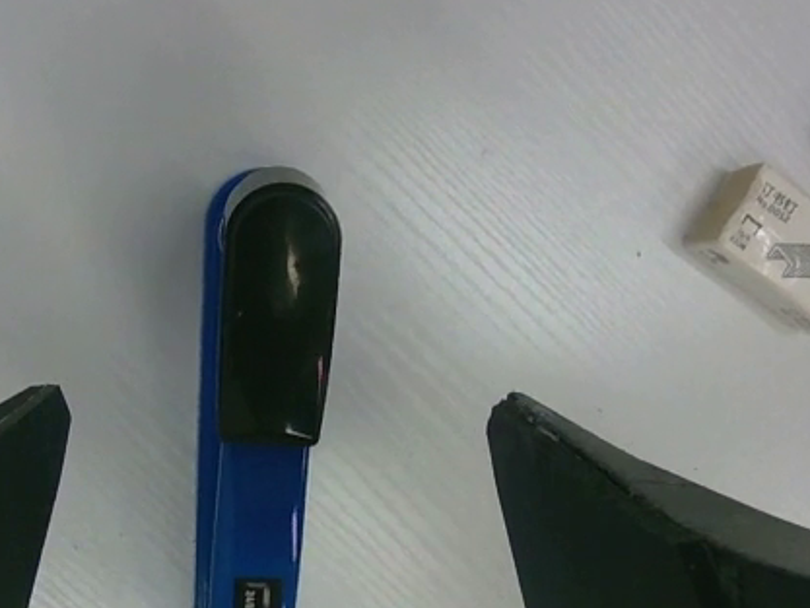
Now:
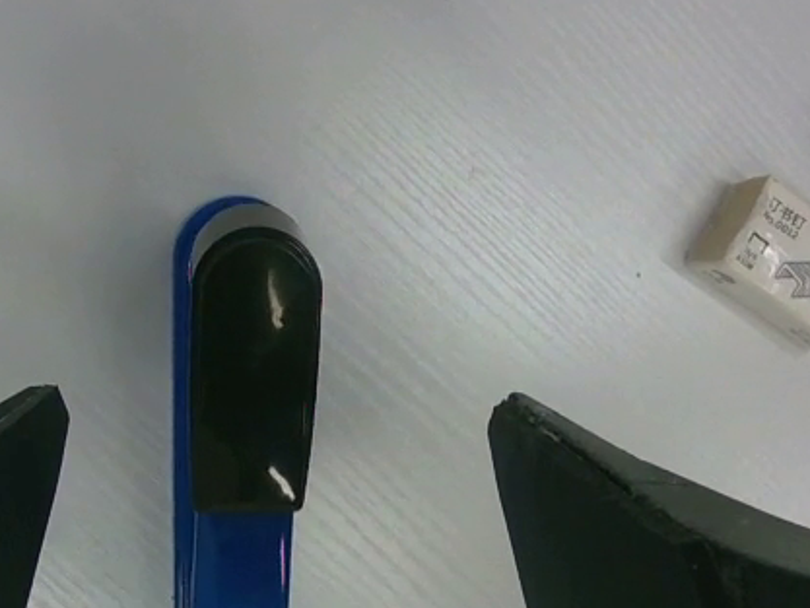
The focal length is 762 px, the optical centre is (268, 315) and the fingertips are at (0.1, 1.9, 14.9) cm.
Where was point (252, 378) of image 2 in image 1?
[276, 317]
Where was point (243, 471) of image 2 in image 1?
[265, 407]
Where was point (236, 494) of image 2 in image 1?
[258, 427]
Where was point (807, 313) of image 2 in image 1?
[797, 293]
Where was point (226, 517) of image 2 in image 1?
[248, 448]
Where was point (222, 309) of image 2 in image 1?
[250, 257]
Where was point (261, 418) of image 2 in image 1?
[282, 359]
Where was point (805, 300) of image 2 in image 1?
[795, 280]
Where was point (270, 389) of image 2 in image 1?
[291, 332]
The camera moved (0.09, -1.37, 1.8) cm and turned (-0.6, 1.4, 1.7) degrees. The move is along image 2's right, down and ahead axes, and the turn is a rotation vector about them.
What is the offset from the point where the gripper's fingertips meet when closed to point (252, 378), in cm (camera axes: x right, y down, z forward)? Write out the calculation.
Match in image 1: (276, 317)
Lens distortion: small
With the camera's turn undone = (276, 317) rotated by (0.6, -1.4, -1.7) degrees = (257, 309)
Disparity in y = 309 − 378 = -69 px
Pixels from centre = 309 − 315 = -6 px
Depth = (focal length × move down − pixels from centre × move ahead) ÷ disparity = (762 × (-1.37) − (-6) × 1.8) ÷ (-69) = (-1043.94 − (-10.8)) ÷ (-69) = -1033.14 ÷ (-69) = 15.0 cm
Right of the camera = (x − centre x) × depth ÷ focal length = (252 − 268) × 15.0 ÷ 762 = -0.3 cm
Down from the camera = (y − centre y) × depth ÷ focal length = (378 − 315) × 15.0 ÷ 762 = 1.2 cm
Offset = (right, down, depth) − fingertips = (-0.3, 1.2, 15.0) − (0.1, 1.9, 14.9) = (-0.4, -0.7, 0.1) cm
If I closed now, would that point be between the fingertips? maybe
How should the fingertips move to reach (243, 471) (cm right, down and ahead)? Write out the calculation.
Match in image 1: (265, 407)
Lens distortion: small
With the camera's turn undone = (265, 407) rotated by (0.6, -1.4, -1.7) degrees = (249, 399)
Disparity in y = 399 − 471 = -72 px
Pixels from centre = 399 − 315 = 84 px
Depth = (focal length × move down − pixels from centre × move ahead) ÷ disparity = (762 × (-1.37) − 84 × 1.8) ÷ (-72) = (-1043.94 − 151.2) ÷ (-72) = -1195.14 ÷ (-72) = 16.6 cm
Right of the camera = (x − centre x) × depth ÷ focal length = (243 − 268) × 16.6 ÷ 762 = -0.5 cm
Down from the camera = (y − centre y) × depth ÷ focal length = (471 − 315) × 16.6 ÷ 762 = 3.4 cm
Offset = (right, down, depth) − fingertips = (-0.5, 3.4, 16.6) − (0.1, 1.9, 14.9) = (-0.6, 1.5, 1.7) cm
If I closed now, would that point be between the fingertips? no
